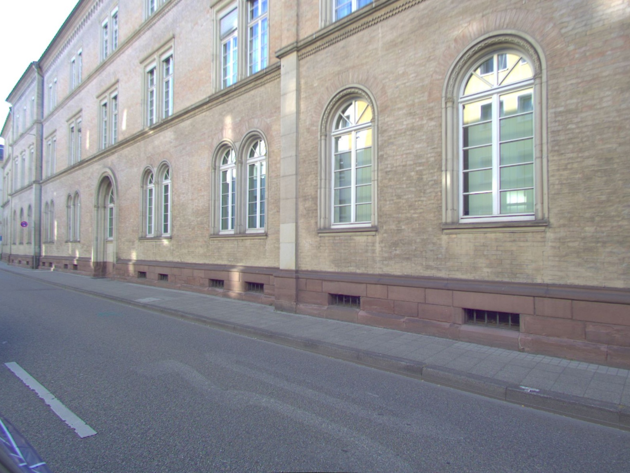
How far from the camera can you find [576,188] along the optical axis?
517cm

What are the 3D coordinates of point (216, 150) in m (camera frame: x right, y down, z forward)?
(-2.99, -2.54, 11.93)

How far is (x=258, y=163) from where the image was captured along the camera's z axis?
10.8m

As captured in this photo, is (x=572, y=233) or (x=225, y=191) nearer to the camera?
(x=572, y=233)

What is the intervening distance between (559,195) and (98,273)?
20.1 m

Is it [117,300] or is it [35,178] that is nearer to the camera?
[117,300]

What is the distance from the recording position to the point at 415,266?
6.82 meters

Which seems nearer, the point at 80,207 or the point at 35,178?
the point at 80,207

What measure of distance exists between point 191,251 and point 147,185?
4788 millimetres

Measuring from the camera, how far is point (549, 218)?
5.41m

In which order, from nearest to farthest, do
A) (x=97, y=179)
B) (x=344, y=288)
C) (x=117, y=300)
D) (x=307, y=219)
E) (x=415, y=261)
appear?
(x=415, y=261), (x=344, y=288), (x=307, y=219), (x=117, y=300), (x=97, y=179)

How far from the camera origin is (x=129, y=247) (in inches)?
651

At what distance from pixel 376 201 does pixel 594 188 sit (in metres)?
3.40

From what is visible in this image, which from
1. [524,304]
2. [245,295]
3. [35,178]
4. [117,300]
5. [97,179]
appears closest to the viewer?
[524,304]

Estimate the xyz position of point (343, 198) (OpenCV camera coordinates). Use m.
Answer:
(0.66, -0.84, 8.90)

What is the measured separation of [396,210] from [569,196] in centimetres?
268

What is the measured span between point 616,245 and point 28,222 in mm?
35090

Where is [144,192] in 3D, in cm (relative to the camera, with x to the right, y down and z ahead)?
(-684, -169, 1581)

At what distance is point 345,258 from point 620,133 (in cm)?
474

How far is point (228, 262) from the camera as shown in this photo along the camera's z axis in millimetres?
11348

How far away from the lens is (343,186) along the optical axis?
29.2ft

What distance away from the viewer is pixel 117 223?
1745cm

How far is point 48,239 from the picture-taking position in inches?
1064
